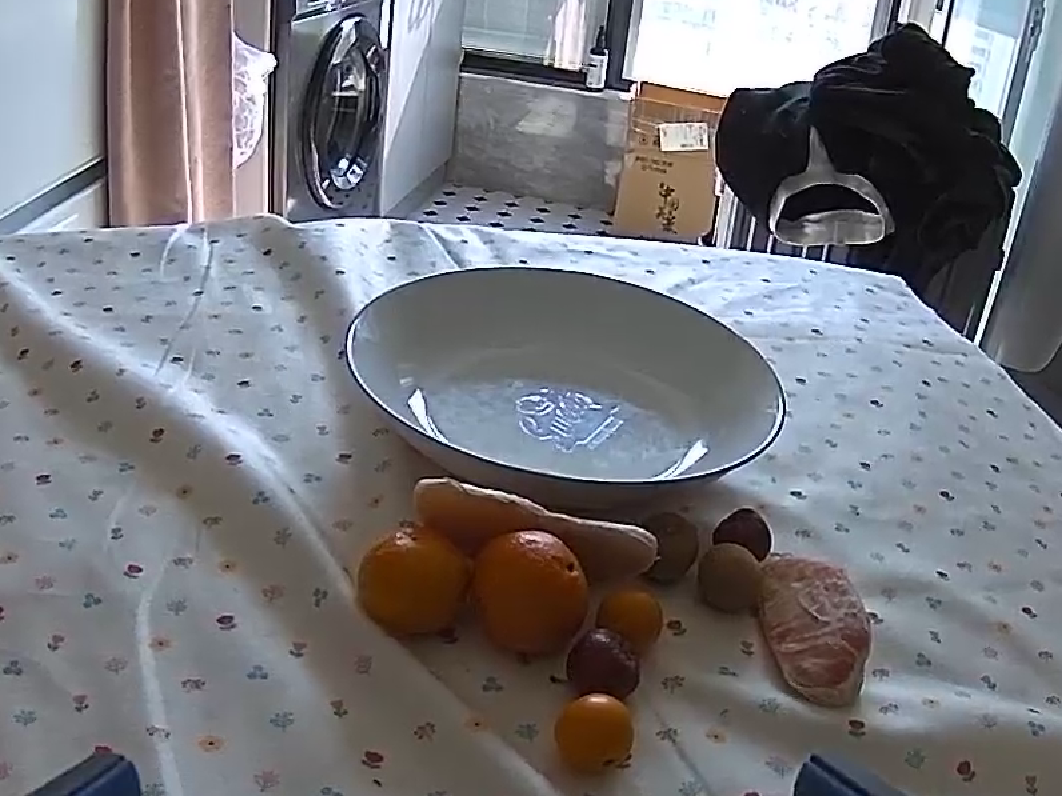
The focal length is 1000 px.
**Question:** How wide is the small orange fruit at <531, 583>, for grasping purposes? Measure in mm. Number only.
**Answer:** 39

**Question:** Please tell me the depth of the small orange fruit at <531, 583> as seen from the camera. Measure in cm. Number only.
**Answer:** 34.0

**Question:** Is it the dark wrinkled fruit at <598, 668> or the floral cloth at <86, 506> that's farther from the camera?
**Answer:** floral cloth

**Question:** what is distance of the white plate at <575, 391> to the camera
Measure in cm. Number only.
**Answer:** 49.9

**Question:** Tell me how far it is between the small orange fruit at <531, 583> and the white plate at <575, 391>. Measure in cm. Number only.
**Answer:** 18.5

